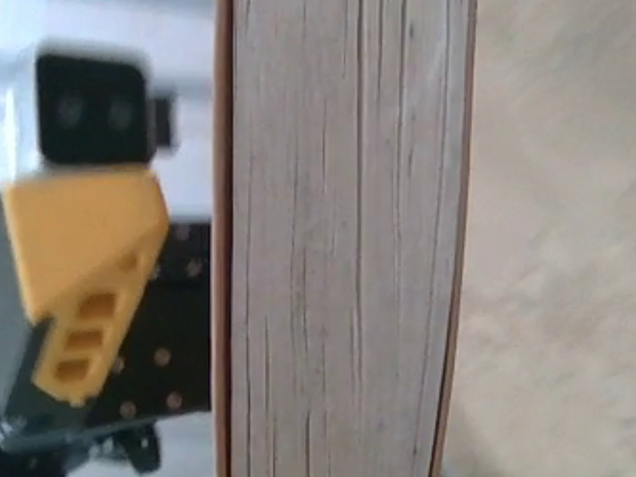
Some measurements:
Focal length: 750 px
### If you measured straight from the spot at pixel (585, 184) to the spot at pixel (581, 262) with a ruler, what would you get? Answer in cm. Answer in JSON.
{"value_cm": 3.8}

### How far is the spot at pixel (86, 201) from me, looking through this camera? Answer in cm. Answer in JSON.
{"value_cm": 17.2}

### Is it the spot at pixel (585, 184) or the spot at pixel (115, 109) that's farther from the camera? Answer in JSON.
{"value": "spot at pixel (585, 184)"}

### Tell me the distance from the viewpoint to the spot at pixel (510, 88). Answer in cm. Answer in JSON.
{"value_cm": 43.5}

### Range to the spot at pixel (79, 451)? Answer in cm. Answer in JSON.
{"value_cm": 28.4}

### Depth estimate for the spot at pixel (589, 168), please. Answer in cm. Answer in JSON.
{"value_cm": 35.9}

### Estimate the real-world distance between the spot at pixel (115, 109) and the spot at pixel (589, 168). Answer in cm. Answer in JSON.
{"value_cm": 22.2}

### Could you estimate how far the spot at pixel (581, 262) is from the camera? Answer in cm. Answer in JSON.
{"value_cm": 36.0}

